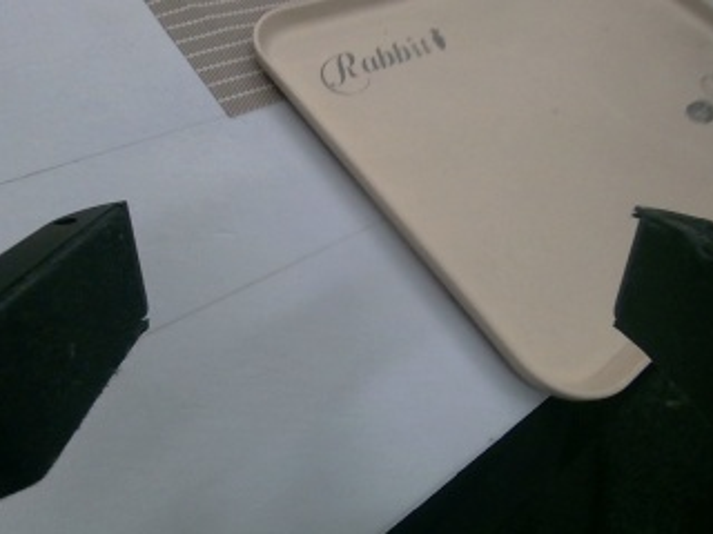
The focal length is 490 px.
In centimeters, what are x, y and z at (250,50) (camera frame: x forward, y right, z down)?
(27.7, -6.1, -12.5)

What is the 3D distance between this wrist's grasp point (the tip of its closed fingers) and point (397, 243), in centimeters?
12.4

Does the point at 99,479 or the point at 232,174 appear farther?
the point at 232,174

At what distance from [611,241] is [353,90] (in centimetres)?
16.2

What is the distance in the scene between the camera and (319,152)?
249 mm

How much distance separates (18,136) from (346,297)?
0.164 meters

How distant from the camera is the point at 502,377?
0.206 m

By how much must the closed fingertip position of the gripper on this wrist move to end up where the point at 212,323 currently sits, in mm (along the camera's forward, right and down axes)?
(82, -59, 27)

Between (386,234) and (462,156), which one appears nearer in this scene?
(386,234)

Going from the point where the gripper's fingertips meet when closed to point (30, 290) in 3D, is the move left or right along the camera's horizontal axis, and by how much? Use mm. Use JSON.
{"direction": "left", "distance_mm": 46}

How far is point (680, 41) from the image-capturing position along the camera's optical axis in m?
0.381

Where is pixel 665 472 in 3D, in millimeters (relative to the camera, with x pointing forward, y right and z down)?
(199, 127, 85)

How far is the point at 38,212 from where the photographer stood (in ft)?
0.646

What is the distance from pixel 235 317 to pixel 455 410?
0.096m

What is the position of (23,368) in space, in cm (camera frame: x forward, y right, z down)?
(6.2, -4.3, 1.3)

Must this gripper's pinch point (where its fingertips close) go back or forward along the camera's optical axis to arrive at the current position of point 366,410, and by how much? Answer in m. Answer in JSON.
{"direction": "forward", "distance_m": 0.078}

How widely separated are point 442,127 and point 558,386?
152 millimetres

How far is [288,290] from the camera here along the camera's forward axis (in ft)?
0.671

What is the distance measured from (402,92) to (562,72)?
12.4cm

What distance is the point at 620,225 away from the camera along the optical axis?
0.263 meters

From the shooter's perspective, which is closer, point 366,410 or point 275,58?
point 366,410

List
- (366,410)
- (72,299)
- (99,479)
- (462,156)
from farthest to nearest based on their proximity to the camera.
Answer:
(462,156) → (366,410) → (99,479) → (72,299)

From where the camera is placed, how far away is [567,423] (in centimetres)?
20.2

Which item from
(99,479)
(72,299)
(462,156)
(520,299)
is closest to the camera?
(72,299)

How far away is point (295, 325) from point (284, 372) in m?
0.020

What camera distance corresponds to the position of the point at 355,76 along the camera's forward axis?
27.9 cm

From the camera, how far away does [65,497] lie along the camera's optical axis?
0.149 meters
